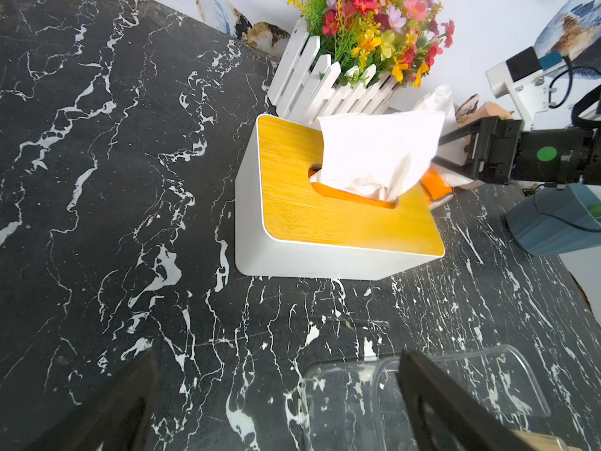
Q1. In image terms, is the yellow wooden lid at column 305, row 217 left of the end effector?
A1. no

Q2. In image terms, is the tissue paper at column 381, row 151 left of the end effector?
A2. no

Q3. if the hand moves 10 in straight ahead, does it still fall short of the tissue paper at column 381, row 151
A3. no

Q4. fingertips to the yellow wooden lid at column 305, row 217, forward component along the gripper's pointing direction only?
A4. Something like 125 mm.

